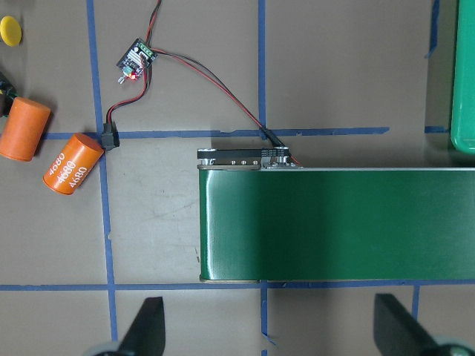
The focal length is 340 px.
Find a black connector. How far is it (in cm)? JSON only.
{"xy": [109, 136], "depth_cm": 49.4}
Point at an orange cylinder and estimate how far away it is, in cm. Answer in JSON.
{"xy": [82, 152], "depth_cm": 47.1}
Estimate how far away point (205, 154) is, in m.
0.437
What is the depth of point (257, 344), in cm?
55.1
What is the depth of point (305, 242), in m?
0.450
